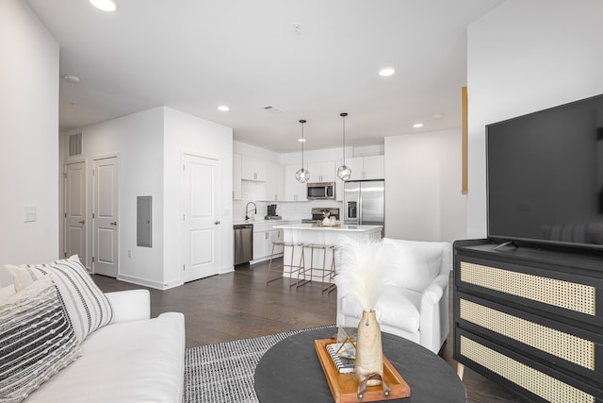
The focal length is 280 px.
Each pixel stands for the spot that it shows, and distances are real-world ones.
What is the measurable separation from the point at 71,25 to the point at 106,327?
2422 mm

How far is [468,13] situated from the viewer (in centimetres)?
218

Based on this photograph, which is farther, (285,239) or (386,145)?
(386,145)

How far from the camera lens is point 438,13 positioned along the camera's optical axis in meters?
2.18

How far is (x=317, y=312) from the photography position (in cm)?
323

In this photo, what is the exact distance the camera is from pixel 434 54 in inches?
109

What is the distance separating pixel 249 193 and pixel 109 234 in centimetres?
300

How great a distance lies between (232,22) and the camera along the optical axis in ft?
7.54

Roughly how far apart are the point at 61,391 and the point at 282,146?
6.30 meters

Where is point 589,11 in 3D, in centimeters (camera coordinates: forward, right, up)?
(165, 167, 110)

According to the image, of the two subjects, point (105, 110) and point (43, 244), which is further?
point (105, 110)

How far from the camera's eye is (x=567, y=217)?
150cm

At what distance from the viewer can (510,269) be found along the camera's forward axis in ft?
5.16

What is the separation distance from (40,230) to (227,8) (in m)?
2.26

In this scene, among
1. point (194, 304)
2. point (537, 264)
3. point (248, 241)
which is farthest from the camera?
point (248, 241)

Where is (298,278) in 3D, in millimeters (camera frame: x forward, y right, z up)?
(4684, -54, -1275)

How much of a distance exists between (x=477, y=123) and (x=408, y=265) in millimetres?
1320

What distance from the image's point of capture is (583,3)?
167cm

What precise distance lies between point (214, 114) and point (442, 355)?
4.35m

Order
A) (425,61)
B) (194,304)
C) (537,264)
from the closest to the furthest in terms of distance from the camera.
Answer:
1. (537,264)
2. (425,61)
3. (194,304)

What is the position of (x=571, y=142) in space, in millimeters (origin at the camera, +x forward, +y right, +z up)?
(1502, 1429, 309)

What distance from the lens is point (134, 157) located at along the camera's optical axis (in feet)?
14.8

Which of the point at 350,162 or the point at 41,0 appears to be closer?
the point at 41,0
